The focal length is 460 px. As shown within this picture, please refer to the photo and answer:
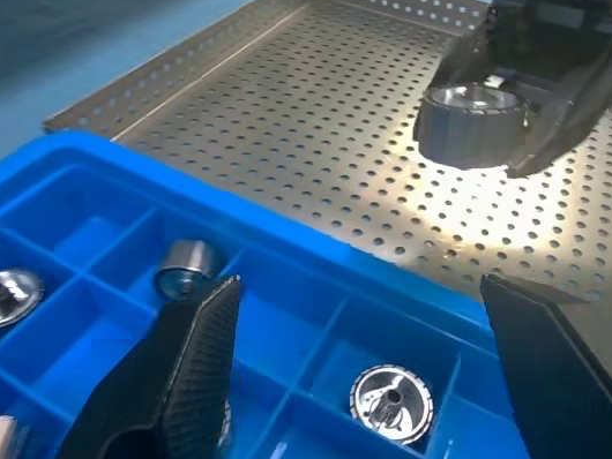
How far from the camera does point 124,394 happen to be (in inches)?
2.53

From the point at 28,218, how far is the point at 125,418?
0.712 ft

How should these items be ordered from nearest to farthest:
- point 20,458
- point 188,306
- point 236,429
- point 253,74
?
point 188,306 < point 20,458 < point 236,429 < point 253,74

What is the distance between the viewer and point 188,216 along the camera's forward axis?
0.24 meters

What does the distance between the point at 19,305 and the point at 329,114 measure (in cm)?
27.2

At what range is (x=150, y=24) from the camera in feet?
1.60

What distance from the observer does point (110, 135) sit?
349mm

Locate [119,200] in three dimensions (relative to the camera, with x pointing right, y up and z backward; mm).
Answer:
(-106, 16, -259)

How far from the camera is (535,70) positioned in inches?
8.02

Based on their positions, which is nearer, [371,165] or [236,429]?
[236,429]

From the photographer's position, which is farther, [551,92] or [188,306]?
[551,92]

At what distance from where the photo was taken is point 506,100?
172mm

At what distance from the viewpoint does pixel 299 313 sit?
0.778 ft

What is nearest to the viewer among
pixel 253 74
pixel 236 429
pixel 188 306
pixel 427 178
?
pixel 188 306

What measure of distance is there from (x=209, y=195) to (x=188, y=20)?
34.8 centimetres

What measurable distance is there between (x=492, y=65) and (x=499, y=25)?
1.7 centimetres

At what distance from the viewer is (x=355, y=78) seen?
0.44 meters

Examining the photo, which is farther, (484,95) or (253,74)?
(253,74)

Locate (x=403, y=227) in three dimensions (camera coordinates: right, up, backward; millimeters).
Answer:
(65, 1, -301)

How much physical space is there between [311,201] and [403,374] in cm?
14.8

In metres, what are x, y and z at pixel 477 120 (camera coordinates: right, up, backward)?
(0.061, 0.039, -0.162)

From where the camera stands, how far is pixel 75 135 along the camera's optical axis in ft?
0.85

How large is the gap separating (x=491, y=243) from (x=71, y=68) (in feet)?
1.28
